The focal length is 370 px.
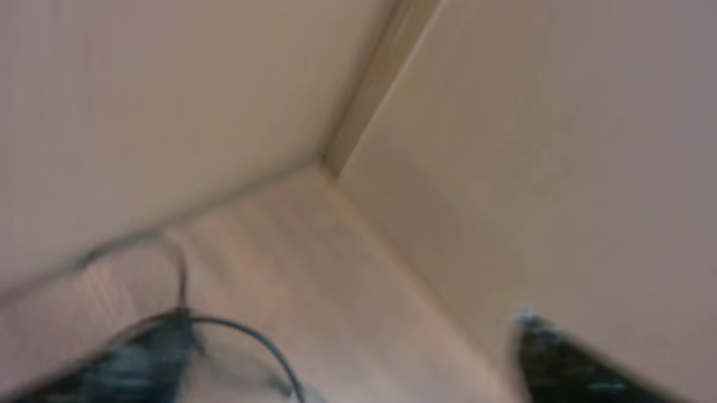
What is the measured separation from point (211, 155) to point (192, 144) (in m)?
0.043

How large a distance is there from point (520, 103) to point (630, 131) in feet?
0.362

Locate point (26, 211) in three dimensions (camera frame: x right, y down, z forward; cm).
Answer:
(-32.9, 0.9, 35.5)

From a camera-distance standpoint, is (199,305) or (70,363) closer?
(70,363)

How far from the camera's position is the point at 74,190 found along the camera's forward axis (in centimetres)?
37.8

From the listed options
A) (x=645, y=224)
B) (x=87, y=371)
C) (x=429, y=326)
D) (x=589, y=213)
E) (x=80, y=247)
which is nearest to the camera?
(x=87, y=371)

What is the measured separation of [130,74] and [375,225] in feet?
1.474

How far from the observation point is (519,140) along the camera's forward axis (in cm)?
43.0

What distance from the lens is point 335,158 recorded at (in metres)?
0.680

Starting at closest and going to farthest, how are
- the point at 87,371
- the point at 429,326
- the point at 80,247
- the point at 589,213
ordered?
the point at 87,371 < the point at 589,213 < the point at 80,247 < the point at 429,326

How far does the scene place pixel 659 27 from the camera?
1.013ft

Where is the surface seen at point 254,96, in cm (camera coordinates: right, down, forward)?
(-13.3, -13.4, 46.2)

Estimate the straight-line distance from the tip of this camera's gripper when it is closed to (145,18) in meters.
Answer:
0.326

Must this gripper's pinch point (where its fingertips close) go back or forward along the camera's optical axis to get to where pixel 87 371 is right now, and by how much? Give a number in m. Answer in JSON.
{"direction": "back", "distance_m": 0.034}

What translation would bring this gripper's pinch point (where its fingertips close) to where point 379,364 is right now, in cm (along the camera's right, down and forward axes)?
(3.0, 20.5, 43.8)

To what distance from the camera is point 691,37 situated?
299 millimetres

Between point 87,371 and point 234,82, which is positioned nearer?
point 87,371

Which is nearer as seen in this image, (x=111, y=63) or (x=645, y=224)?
(x=111, y=63)

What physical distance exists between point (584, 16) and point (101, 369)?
43.2 centimetres

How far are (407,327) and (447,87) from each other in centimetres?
36.9

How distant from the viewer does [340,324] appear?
54.6 centimetres

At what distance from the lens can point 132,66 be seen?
320 mm

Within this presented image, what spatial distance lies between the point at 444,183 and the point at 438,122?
8.8 centimetres

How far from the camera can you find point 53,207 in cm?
37.5

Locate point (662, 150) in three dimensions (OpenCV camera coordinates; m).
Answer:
(0.285, -0.048, 0.339)

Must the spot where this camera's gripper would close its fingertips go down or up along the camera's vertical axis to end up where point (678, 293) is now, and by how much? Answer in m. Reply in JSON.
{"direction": "down", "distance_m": 0.063}

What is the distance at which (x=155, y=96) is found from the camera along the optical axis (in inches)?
14.17
